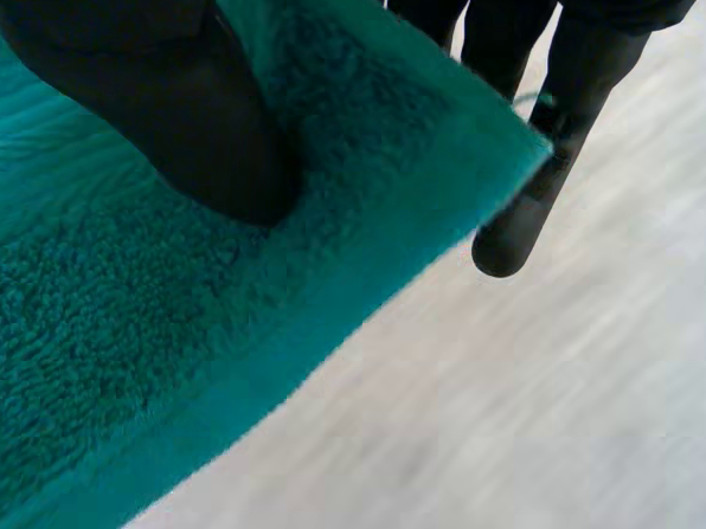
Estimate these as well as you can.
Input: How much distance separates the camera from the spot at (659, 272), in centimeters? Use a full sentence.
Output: Seen from the camera, the spot at (659, 272) lies at a depth of 56.6 cm.
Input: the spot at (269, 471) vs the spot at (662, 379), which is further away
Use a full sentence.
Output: Of the spot at (269, 471) and the spot at (662, 379), the one farther from the camera is the spot at (662, 379).
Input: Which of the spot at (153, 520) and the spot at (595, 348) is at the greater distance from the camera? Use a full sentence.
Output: When the spot at (153, 520) and the spot at (595, 348) are compared by camera distance, the farther is the spot at (595, 348).
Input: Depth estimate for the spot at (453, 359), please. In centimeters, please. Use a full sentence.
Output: Measured from the camera, the spot at (453, 359) is 52.2 cm away.
